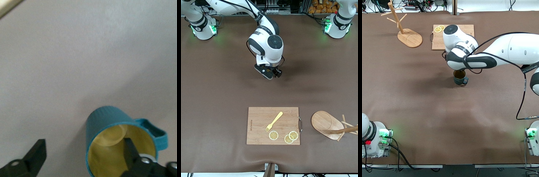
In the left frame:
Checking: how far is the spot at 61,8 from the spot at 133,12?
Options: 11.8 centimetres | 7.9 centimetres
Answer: 11.8 centimetres
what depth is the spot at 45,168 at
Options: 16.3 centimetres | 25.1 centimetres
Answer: 25.1 centimetres
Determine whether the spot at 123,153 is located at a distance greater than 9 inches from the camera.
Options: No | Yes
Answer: No
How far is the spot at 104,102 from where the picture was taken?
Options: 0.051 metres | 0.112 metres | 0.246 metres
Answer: 0.246 metres
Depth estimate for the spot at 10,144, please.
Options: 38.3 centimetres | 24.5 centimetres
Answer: 24.5 centimetres
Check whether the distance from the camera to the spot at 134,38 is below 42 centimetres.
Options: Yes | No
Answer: Yes
